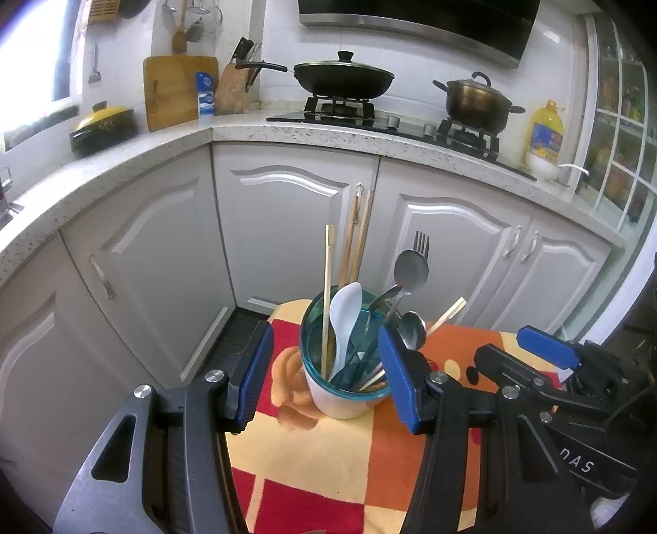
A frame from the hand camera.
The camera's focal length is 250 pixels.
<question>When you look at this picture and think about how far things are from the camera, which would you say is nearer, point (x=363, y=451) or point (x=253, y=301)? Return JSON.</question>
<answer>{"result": "point (x=363, y=451)"}</answer>
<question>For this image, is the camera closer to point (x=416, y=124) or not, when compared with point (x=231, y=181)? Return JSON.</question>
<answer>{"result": false}</answer>
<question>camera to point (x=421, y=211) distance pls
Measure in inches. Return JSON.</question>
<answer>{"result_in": 23.1}</answer>
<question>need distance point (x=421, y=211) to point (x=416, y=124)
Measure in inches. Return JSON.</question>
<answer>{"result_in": 23.4}</answer>
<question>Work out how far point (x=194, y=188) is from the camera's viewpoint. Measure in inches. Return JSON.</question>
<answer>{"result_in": 23.0}</answer>
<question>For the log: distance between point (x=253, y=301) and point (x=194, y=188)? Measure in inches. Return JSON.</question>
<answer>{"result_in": 19.9}</answer>
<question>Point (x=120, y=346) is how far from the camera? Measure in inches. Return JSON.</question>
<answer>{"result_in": 15.9}</answer>
